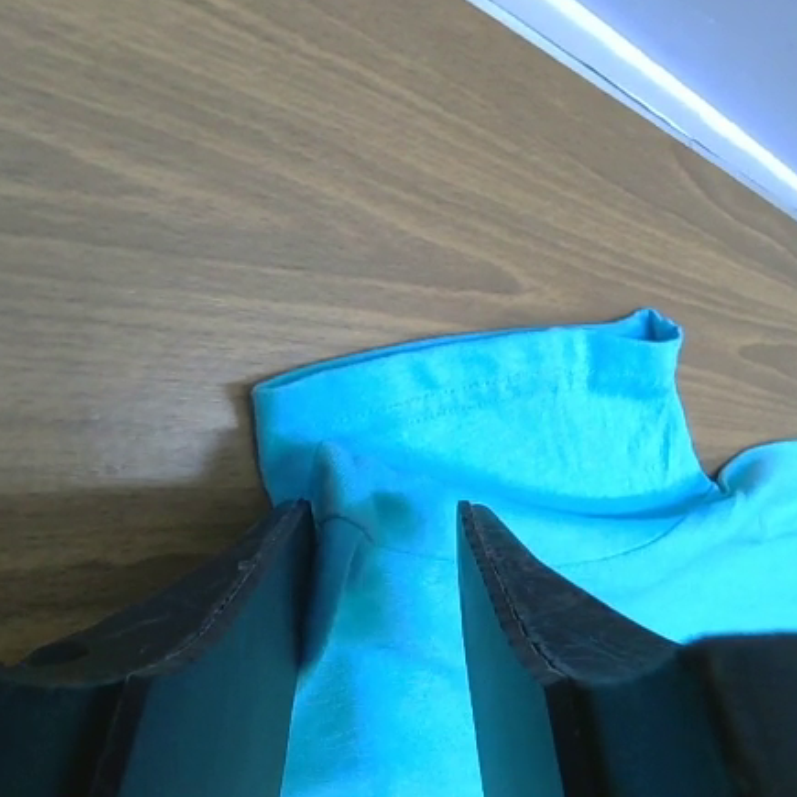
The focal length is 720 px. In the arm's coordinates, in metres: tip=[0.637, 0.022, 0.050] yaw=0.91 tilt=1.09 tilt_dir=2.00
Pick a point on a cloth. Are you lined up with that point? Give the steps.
Cloth: at (556, 427)
Going straight down, the gripper lands at: (333, 509)
Offset right in the image ≈ 0.080 m
Offset up in the image ≈ 0.019 m
Image right, in the arm's axes = (cos(yaw), sin(yaw)) = (cos(0.91), sin(0.91)) = (0.614, 0.790)
Image up, in the arm's axes = (-sin(yaw), cos(yaw)) = (-0.790, 0.614)
Move = offset right × image right + offset up × image up = 0.080 × (0.614, 0.790) + 0.019 × (-0.790, 0.614) = (0.034, 0.075) m
Goal = tip + move = (0.637, 0.022) + (0.034, 0.075) = (0.671, 0.097) m
Distance to move = √(0.034² + 0.075²) = 0.082 m
Lined up (within 0.02 m)? 0.082 ≥ 0.02, so no
